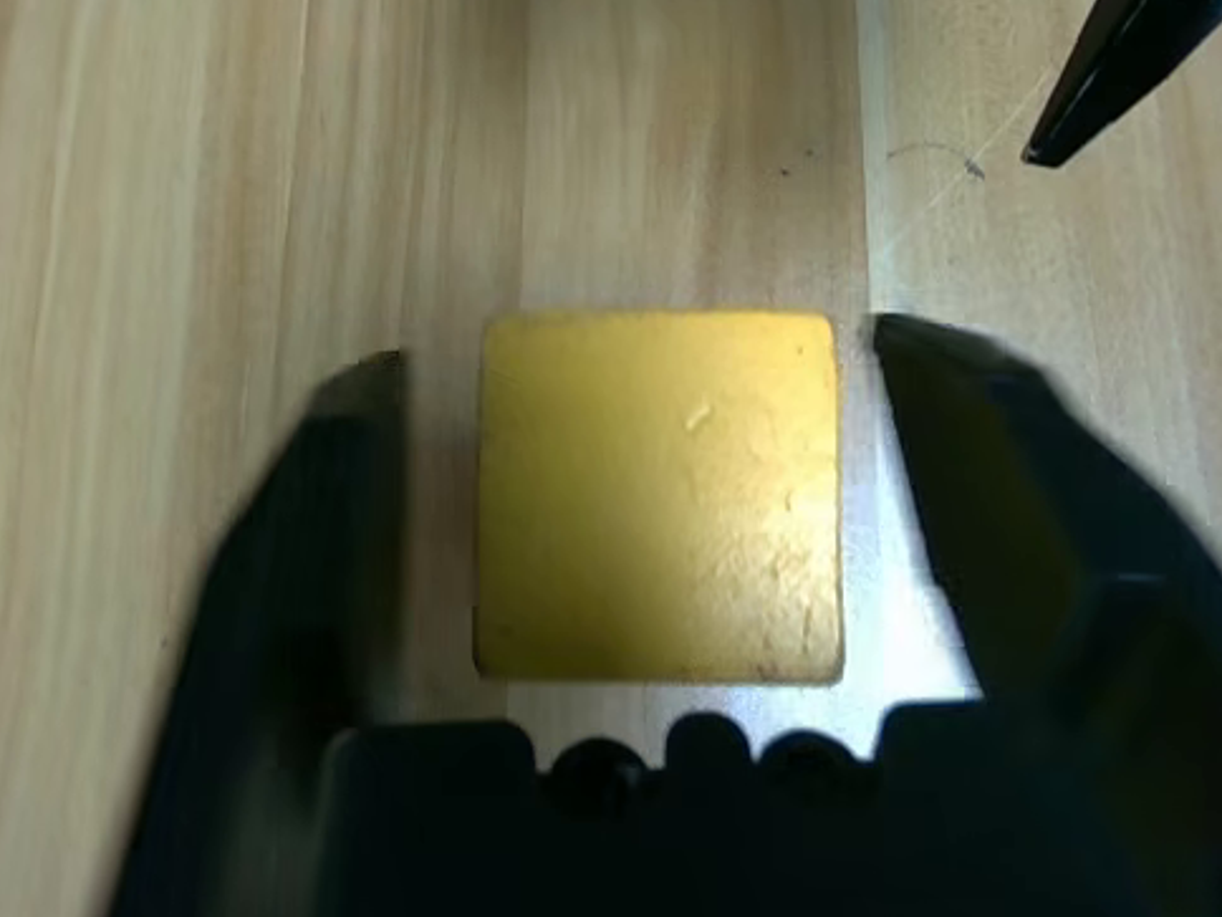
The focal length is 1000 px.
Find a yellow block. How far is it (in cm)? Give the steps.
Pixel: (657, 448)
Edges: (660, 314), (660, 680)
Size in pixels = 680 - 314 = 366 px
Actual size ≈ 3.9 cm
Depth = focal length × actual size / size in pixels = 1000 × 3.9 / 366 = 10.7 cm
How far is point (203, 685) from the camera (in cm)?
7.4
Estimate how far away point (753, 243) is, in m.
0.234
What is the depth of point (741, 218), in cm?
23.6
